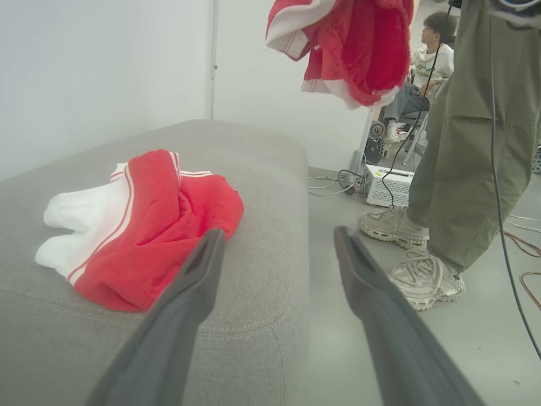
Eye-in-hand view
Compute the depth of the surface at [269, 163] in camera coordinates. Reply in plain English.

The distance between the lens and the surface at [269, 163] is 26.4 inches.

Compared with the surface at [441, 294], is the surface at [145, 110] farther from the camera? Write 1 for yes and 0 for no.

1

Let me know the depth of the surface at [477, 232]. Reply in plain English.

The camera is separated from the surface at [477, 232] by 26.0 inches.

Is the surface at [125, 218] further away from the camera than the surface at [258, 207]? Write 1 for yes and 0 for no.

0

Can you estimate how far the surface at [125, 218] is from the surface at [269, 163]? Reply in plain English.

Measured point to point, the surface at [269, 163] and the surface at [125, 218] are 15.5 inches apart.

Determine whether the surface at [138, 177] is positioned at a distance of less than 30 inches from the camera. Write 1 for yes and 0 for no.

1

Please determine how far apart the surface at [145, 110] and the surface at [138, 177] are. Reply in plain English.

The straight-line distance between the surface at [145, 110] and the surface at [138, 177] is 33.1 inches.

